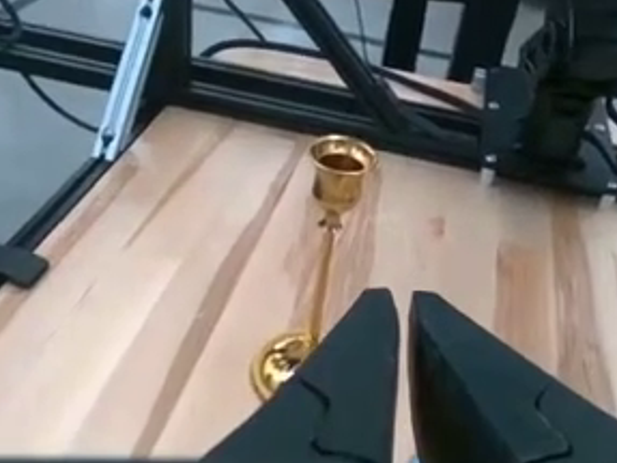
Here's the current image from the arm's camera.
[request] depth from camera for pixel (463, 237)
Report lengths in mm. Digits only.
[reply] 545
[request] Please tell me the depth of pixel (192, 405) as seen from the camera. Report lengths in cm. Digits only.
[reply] 39.8
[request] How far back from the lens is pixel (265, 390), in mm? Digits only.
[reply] 403
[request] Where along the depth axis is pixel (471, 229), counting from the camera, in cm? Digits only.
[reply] 55.4
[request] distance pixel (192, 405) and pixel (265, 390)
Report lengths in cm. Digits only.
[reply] 4.1
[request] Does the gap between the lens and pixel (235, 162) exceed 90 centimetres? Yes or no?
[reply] No.
